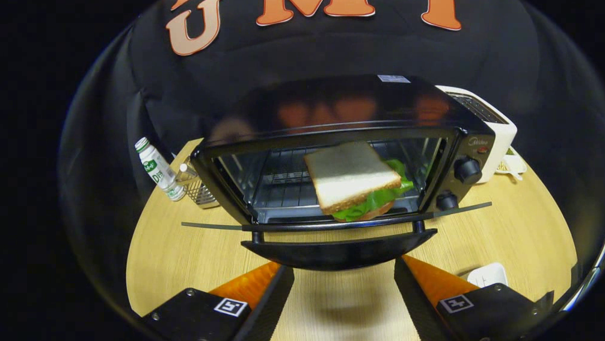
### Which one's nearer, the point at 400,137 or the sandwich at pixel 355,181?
It's the point at 400,137.

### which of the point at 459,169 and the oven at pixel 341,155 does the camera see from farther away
That's the oven at pixel 341,155.

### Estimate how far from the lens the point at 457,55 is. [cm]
Its depth is about 38.6 centimetres.

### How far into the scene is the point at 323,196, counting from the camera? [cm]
21.5 centimetres, roughly.

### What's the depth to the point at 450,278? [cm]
7.6 centimetres or so.

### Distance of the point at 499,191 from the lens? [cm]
The depth is 25.9 centimetres.

